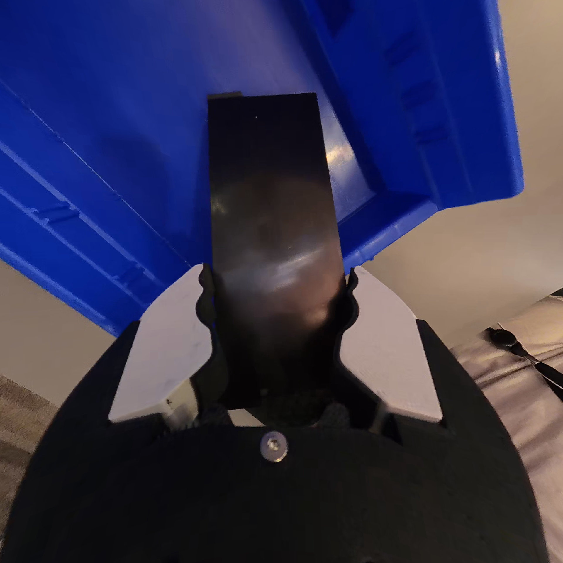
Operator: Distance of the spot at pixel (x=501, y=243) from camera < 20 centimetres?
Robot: Nope.
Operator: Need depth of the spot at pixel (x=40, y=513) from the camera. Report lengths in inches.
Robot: 1.7 inches.
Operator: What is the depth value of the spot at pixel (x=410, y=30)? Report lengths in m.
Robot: 0.114 metres.
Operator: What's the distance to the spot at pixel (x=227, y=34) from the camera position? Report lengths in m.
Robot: 0.155 metres.
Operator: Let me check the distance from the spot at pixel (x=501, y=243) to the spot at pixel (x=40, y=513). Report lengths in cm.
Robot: 36.6 centimetres.
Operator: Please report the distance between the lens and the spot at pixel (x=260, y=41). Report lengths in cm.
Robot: 15.9 centimetres.
